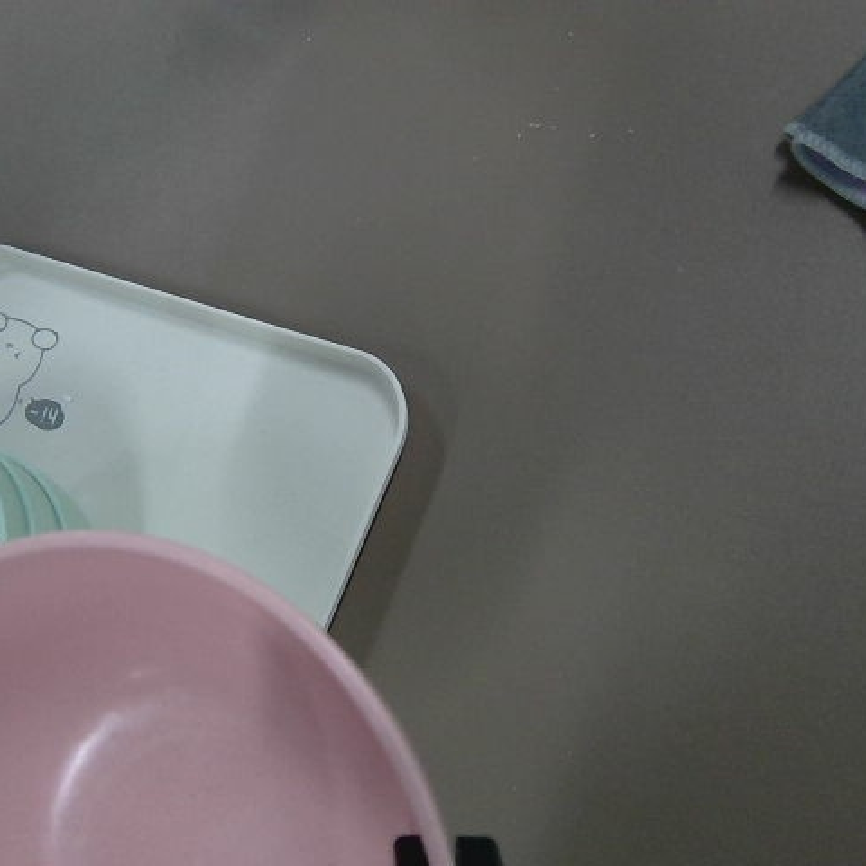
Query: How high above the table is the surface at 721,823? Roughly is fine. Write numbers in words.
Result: Zero inches.
